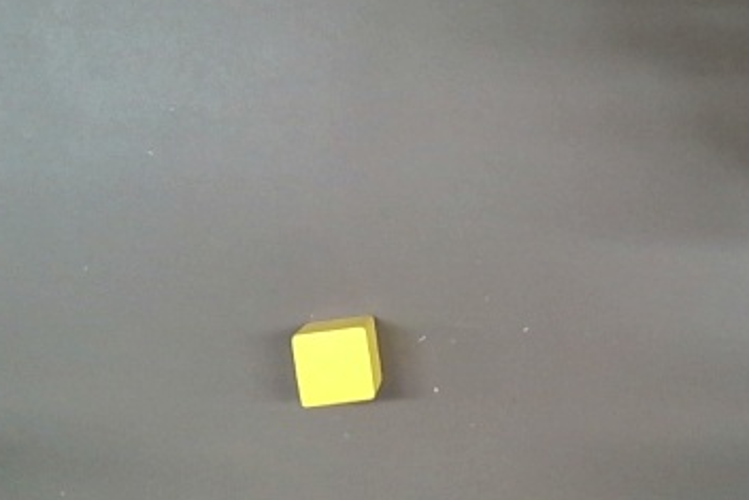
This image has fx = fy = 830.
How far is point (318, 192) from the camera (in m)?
0.58
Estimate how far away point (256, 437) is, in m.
0.60
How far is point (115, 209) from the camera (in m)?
0.58
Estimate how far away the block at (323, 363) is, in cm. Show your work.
Real span ≈ 5.7 cm
Edge pixels: (293, 367), (380, 357)
Apparent span = √((380 − 293)² + (367 − 357)²) = 88 px
Distance from the camera = focal length × real span / apparent span = 830 × 5.7 / 88 = 53.8 cm
